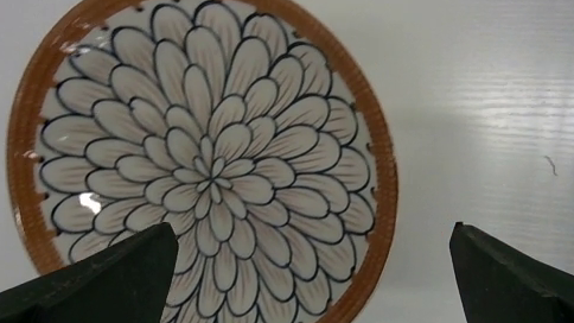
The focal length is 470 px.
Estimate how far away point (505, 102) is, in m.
0.228
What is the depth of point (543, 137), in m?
0.228
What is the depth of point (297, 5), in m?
0.201
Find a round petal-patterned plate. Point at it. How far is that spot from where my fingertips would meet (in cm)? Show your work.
Where the fingertips would meet: at (310, 233), depth ≈ 14.9 cm
Round petal-patterned plate: at (189, 102), depth ≈ 24.8 cm
Forward = object depth - fingertip depth = 24.8 - 14.9 = 9.9 cm
Right of the fingertips ≈ -6.9 cm
Down from the fingertips ≈ -5.7 cm
Straight-line distance = √(forward² + right² + down²) = √(9.9² + (-6.9)² + (-5.7)²) = 13.3 cm
